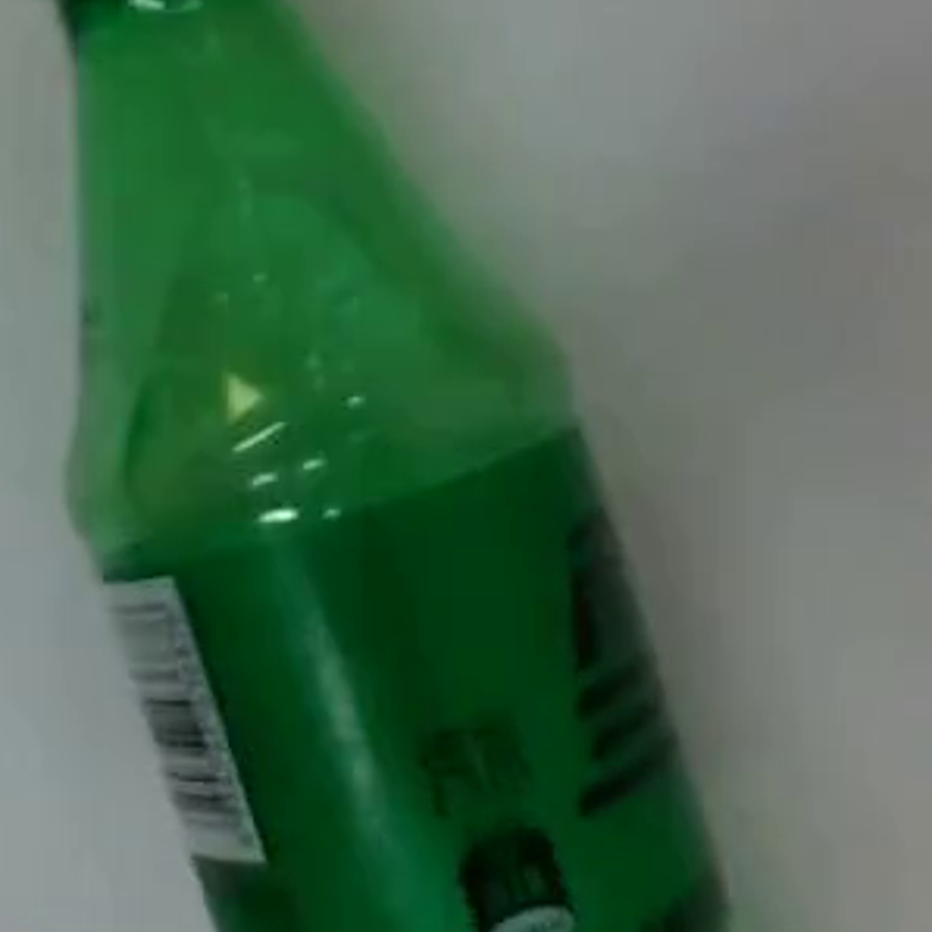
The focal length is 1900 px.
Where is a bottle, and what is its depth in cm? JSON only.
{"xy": [339, 511], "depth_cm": 20.0}
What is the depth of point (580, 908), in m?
0.205
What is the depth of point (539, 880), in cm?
20.4
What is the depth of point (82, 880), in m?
0.256
